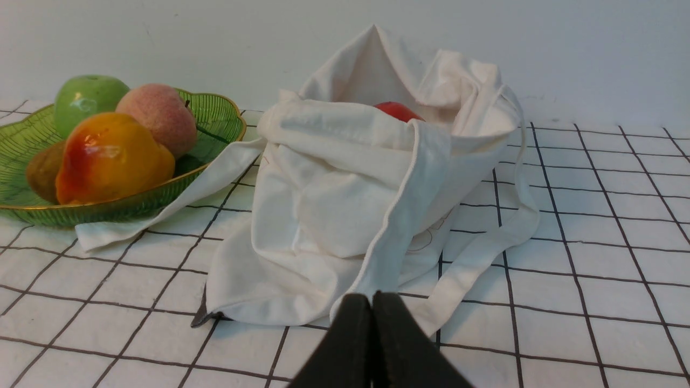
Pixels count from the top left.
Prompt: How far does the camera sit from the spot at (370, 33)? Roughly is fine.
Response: Around 44 cm.

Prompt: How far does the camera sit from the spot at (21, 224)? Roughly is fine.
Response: Around 41 cm.

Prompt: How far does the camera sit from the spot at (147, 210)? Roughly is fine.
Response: Around 40 cm.

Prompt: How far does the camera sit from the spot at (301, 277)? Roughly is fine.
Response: Around 34 cm.

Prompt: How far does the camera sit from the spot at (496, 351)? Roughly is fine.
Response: Around 31 cm.

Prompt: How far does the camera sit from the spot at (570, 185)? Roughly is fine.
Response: Around 47 cm.

